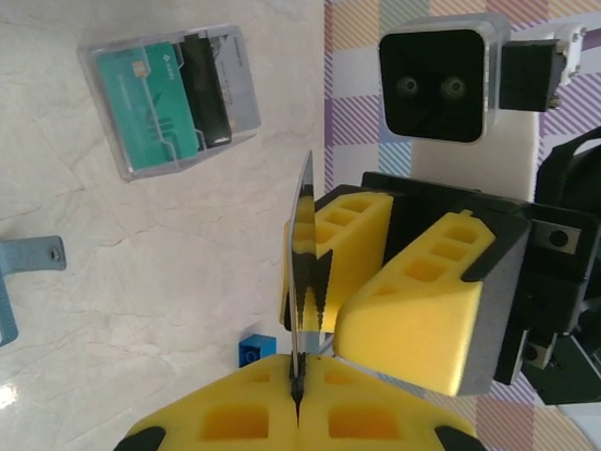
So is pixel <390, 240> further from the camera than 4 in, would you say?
Yes.

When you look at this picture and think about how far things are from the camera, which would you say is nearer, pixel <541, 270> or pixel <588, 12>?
pixel <541, 270>

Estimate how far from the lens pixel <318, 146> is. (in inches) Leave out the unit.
28.3

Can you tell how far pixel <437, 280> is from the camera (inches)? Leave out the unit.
4.6

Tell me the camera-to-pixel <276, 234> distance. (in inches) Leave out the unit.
23.3

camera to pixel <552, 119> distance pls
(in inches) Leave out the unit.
26.2

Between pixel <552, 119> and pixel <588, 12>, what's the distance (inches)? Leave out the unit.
6.3

